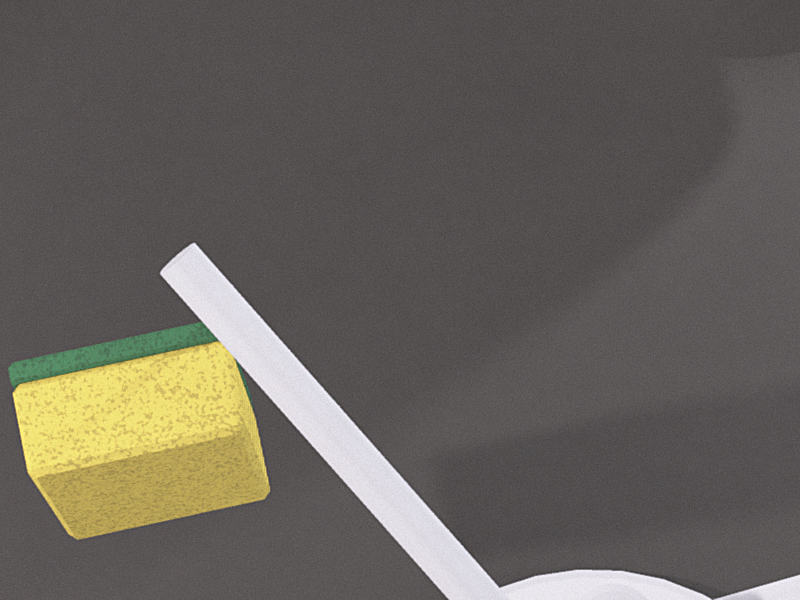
Query: Is it the sponge @ (139, 430) or pixel (685, 85) that's closer to the camera?
Result: the sponge @ (139, 430)
Query: Is pixel (716, 510) nearer to the point the photo was taken from than pixel (250, 426)?
Result: no
Query: what is distance of pixel (319, 513) to the camera
Result: 1188 millimeters
Query: Between pixel (716, 510) and the sponge @ (139, 430), how far is it?
Result: 265 millimeters
Query: the depth at pixel (134, 350)?
Result: 989 millimeters
Query: Please tell me the depth of pixel (117, 330) as seen from the camera.
Result: 1206 millimeters
Query: depth of pixel (241, 115)
Result: 1223 millimeters
